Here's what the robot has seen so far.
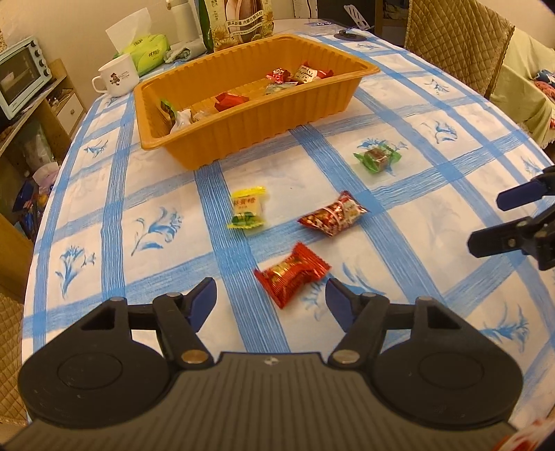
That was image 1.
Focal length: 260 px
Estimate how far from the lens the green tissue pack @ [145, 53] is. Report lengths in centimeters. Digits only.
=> 50.9
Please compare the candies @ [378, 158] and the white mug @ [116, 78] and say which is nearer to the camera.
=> candies
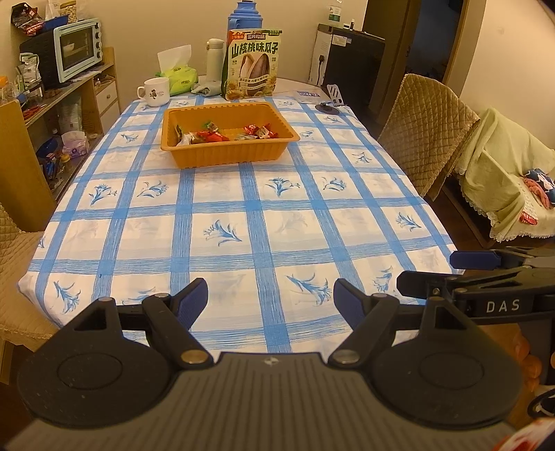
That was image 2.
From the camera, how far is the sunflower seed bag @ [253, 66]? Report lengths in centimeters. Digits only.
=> 74.0
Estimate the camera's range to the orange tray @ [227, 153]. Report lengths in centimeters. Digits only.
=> 49.5
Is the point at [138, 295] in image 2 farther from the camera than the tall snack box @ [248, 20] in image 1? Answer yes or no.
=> No
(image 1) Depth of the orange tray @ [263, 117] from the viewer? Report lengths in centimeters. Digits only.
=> 24.9
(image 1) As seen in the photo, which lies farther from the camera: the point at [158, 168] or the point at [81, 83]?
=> point at [81, 83]
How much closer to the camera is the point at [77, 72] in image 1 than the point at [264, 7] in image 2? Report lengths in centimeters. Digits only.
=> 18.9
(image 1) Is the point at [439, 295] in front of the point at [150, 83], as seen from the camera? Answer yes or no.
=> Yes
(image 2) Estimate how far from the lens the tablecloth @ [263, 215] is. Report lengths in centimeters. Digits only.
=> 43.3
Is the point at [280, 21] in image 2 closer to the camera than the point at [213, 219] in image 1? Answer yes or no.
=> No
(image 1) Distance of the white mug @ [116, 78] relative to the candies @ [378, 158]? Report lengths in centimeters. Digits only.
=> 54.7
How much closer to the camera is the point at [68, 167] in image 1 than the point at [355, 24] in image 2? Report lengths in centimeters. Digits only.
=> 73.3
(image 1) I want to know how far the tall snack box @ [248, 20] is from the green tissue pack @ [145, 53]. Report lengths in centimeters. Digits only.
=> 27.4
